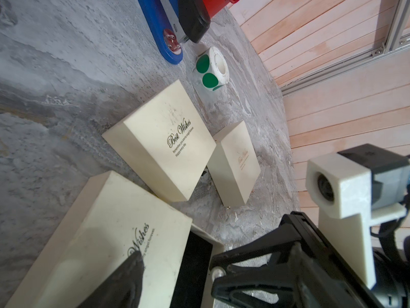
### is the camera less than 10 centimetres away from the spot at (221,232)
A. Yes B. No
B

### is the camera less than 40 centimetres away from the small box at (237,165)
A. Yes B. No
A

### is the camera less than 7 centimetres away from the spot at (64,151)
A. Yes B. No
B

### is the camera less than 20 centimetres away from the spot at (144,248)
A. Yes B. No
A

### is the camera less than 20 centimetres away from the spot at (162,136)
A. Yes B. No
A

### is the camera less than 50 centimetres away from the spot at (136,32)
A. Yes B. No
A

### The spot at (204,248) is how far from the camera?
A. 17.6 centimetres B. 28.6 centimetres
A

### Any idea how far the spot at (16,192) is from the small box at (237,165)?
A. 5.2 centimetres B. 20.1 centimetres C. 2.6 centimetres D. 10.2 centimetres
B

